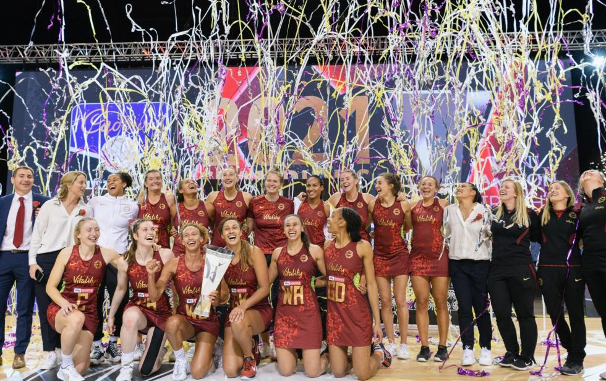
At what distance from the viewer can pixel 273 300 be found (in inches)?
142

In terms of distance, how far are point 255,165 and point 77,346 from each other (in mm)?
3538

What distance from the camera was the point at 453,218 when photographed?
376cm

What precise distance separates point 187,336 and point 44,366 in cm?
109

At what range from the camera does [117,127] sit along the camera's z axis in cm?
712

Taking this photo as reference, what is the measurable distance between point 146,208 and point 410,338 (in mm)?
2986

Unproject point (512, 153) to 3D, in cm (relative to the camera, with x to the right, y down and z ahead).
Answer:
(220, -39, 506)

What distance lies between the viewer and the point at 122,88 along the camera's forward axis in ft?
18.6

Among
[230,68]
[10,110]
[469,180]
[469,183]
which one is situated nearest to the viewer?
[469,183]

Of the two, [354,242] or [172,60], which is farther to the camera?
[172,60]

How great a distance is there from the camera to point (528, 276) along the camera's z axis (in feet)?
11.3

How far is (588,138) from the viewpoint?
313 inches

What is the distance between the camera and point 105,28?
8408 millimetres

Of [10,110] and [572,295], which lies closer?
[572,295]

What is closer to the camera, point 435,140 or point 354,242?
point 354,242

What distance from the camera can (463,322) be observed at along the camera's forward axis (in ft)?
11.8

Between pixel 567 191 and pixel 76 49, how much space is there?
7804 mm

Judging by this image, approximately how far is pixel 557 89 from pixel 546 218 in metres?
1.67

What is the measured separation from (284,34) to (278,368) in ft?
20.8

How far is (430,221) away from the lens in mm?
3821

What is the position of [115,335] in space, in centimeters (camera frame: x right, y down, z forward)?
(-146, 113, 366)

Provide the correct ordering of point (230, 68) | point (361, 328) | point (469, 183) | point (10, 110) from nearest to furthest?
1. point (361, 328)
2. point (469, 183)
3. point (230, 68)
4. point (10, 110)

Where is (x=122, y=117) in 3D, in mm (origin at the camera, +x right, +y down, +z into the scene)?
(-2127, -864, 5576)
